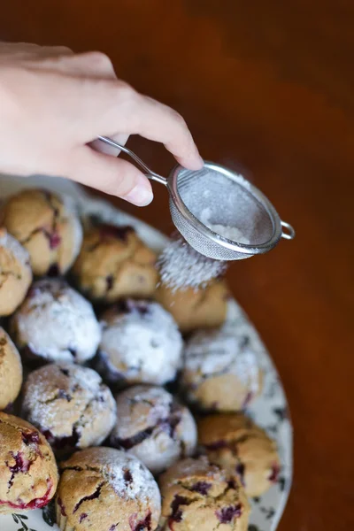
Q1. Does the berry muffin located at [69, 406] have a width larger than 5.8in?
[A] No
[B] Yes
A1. [A] No

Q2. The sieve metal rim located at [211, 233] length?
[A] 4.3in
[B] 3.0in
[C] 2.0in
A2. [B] 3.0in

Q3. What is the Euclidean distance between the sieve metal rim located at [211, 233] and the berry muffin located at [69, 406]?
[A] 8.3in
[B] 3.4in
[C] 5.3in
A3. [C] 5.3in

